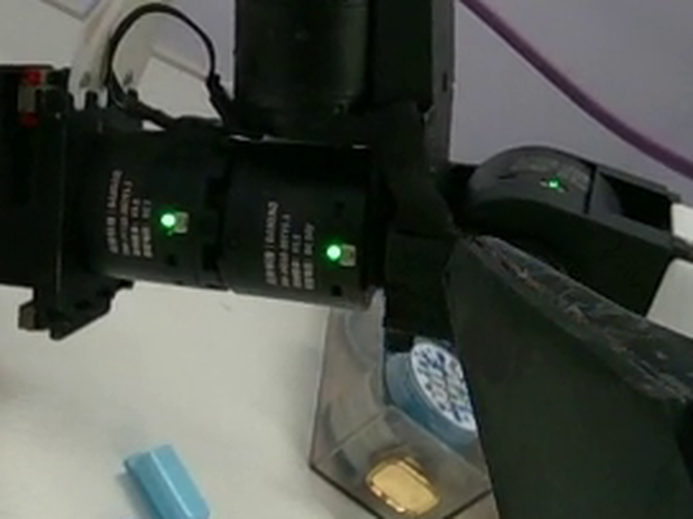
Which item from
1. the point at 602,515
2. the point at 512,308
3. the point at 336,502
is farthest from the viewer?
the point at 336,502

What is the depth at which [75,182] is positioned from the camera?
1.097ft

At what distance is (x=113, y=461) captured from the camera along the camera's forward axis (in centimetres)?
47.2

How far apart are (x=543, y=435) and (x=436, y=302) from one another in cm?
18.1

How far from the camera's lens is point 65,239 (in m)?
0.333

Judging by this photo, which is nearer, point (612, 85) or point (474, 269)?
point (474, 269)

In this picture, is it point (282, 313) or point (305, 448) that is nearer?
point (305, 448)

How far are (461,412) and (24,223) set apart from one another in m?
0.320

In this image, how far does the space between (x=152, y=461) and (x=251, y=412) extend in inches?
4.41

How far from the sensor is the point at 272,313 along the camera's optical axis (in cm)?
65.5

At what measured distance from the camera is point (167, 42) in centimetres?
79.7

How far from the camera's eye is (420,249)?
0.301m

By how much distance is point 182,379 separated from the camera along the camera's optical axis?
0.549 metres

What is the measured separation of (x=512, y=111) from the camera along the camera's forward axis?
0.972 metres

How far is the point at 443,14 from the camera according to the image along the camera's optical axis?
305 millimetres

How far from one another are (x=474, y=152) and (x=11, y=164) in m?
0.723

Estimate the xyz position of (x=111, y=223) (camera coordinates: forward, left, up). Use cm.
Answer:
(33.4, 8.0, 1.2)

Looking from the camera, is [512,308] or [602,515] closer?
[602,515]

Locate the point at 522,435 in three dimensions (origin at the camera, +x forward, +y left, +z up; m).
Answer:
(0.128, -0.021, -0.021)

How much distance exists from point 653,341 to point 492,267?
33 millimetres

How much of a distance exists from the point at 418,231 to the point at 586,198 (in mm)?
55

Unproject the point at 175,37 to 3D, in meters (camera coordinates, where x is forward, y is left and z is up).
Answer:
(0.795, 0.139, 0.181)

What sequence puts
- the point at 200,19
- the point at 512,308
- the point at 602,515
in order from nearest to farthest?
the point at 602,515 → the point at 512,308 → the point at 200,19
